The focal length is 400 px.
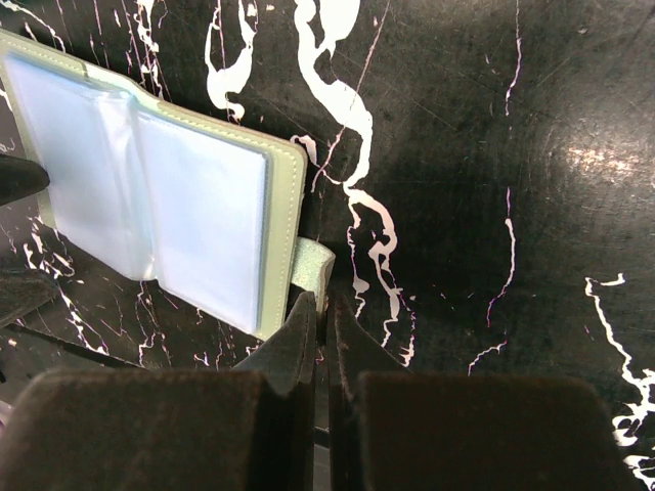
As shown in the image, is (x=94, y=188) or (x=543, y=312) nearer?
(x=543, y=312)

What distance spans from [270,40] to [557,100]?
9.0cm

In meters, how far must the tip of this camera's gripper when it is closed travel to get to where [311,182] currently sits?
0.045

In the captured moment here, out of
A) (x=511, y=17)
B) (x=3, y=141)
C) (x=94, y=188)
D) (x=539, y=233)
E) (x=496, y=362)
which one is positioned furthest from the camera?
(x=3, y=141)

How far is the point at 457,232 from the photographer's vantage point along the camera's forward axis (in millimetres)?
138

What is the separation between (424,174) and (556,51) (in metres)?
0.048

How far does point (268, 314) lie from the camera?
0.180 meters

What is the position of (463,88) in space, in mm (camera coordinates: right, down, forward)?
(39, -47, 116)

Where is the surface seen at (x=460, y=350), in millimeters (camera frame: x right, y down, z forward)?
(53, 40, 161)

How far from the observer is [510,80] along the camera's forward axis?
0.362ft

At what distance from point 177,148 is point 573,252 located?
0.144 metres

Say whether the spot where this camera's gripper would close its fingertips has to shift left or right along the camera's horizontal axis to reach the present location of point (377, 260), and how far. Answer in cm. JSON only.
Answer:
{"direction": "right", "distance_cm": 2.1}

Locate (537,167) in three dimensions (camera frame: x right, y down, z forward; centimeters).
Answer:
(6.2, -2.4, 11.8)

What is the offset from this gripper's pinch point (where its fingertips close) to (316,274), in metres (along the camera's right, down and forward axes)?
(-0.003, -0.010, 0.015)

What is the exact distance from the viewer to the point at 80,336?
0.287m

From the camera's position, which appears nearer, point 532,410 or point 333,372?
point 532,410

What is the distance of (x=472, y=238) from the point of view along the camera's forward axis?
0.447 feet

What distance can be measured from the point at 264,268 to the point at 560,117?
0.116 m

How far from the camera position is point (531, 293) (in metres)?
0.137

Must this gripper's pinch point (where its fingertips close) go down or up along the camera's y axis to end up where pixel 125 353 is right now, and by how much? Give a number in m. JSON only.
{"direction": "down", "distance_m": 0.051}

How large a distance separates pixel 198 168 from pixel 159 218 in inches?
1.56

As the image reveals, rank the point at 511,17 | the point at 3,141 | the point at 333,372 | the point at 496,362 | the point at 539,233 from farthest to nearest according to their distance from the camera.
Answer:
the point at 3,141, the point at 496,362, the point at 539,233, the point at 511,17, the point at 333,372

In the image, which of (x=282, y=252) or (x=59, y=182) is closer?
(x=282, y=252)

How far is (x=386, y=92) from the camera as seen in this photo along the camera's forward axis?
12.5cm

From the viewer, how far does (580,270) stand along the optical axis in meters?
0.127

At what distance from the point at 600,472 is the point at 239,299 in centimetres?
16.3

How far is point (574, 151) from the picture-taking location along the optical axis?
112 mm
